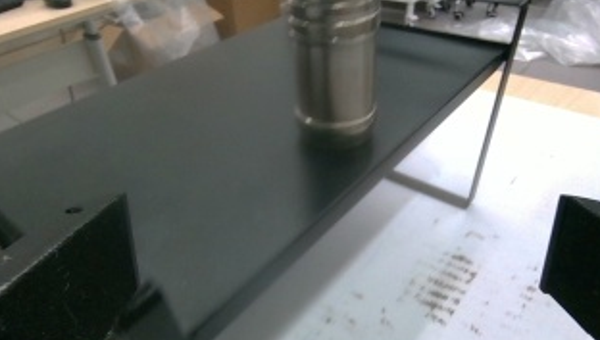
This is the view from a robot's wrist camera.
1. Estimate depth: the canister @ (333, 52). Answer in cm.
18.5
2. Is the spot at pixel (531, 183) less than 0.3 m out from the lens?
no
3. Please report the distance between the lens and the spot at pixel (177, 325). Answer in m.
0.121
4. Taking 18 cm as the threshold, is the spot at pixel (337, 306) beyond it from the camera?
yes
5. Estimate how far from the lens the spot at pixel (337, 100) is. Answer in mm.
198
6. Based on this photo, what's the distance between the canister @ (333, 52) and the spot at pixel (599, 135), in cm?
43.6
